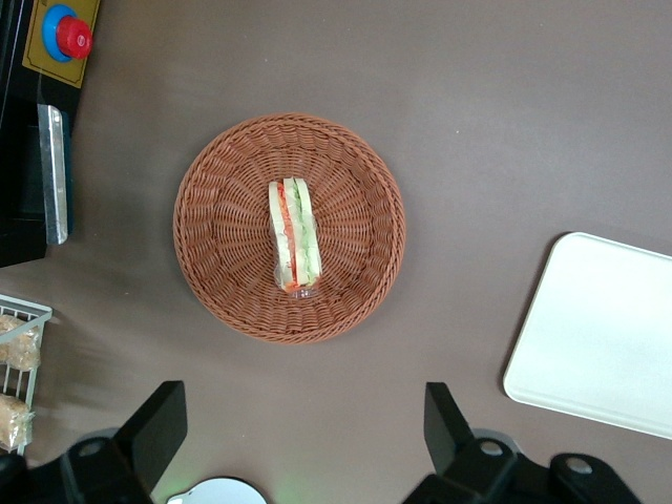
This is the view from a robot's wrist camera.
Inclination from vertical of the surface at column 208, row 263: 35°
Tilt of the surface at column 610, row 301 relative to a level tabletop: 1°
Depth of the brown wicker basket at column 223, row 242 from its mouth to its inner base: 4.6 cm
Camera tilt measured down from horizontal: 79°
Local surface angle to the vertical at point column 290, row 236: 64°
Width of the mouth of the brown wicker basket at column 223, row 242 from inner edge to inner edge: 27.4 cm
